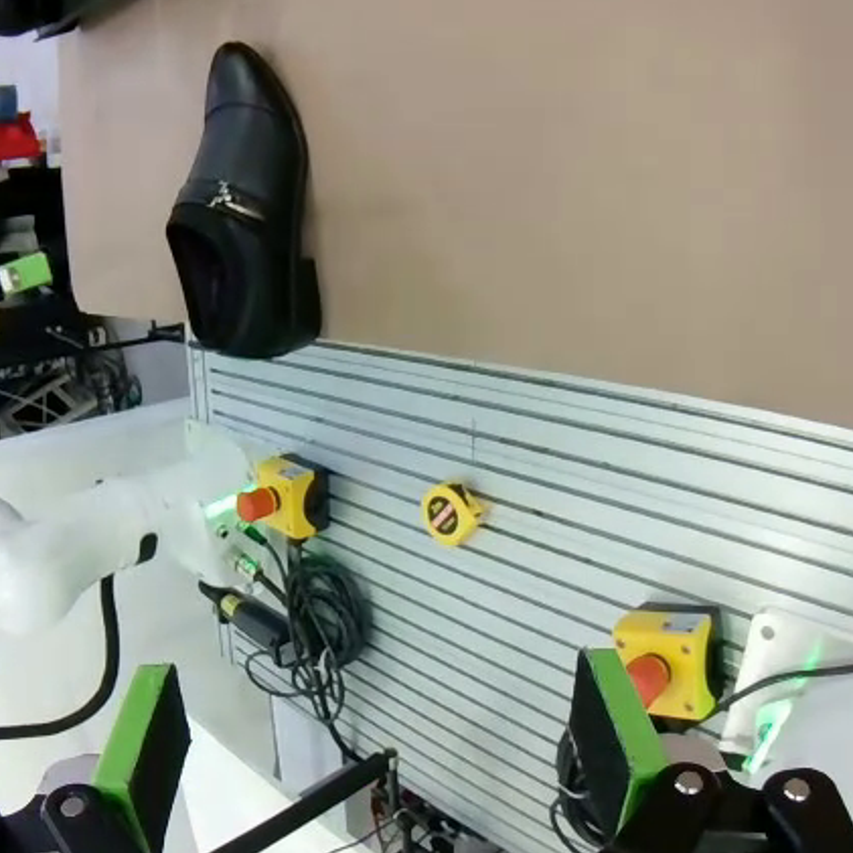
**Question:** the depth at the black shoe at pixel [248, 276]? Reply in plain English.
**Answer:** Relative to the camera, the black shoe at pixel [248, 276] sits at a depth of 53.9 centimetres.

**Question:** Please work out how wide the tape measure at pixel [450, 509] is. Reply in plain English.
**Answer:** A grasp on the tape measure at pixel [450, 509] requires a jaw opening of about 5.8 centimetres.

